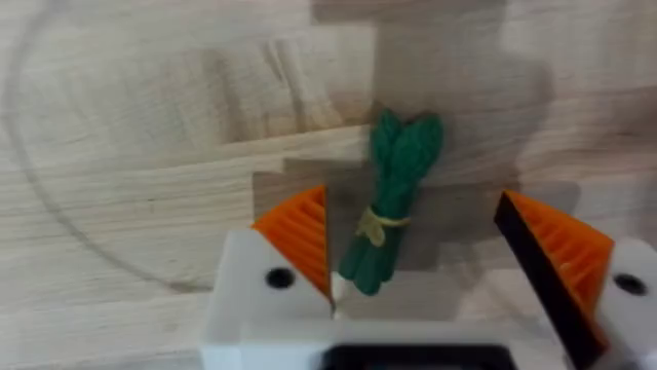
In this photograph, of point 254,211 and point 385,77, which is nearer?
point 385,77

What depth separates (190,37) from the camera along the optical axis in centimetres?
17.4

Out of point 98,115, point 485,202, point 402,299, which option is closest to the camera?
point 98,115

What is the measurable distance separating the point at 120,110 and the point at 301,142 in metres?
0.091

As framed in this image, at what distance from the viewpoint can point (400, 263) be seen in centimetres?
22.3

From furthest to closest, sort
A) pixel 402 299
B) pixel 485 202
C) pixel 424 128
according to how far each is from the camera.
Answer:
pixel 402 299, pixel 485 202, pixel 424 128

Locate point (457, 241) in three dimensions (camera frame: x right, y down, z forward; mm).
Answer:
(76, 30, 217)

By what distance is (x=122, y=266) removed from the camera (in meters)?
0.223

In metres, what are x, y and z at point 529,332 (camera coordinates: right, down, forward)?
(0.134, 0.094, 0.245)

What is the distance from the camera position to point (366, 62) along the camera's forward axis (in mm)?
179

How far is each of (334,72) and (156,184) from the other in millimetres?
112

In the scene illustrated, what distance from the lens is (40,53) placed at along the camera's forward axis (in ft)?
0.579

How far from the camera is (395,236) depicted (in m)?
0.191

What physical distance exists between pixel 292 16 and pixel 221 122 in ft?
0.202

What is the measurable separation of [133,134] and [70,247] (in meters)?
0.084

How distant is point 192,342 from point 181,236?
8.1 cm

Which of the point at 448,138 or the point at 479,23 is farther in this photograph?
the point at 448,138

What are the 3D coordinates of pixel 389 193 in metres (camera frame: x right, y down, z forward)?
(0.031, 0.002, 0.181)

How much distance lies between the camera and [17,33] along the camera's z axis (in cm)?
17.3

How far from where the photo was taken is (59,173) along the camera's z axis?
0.199m

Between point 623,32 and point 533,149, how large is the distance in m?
0.064

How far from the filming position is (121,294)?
9.11 inches

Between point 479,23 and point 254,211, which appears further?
point 254,211
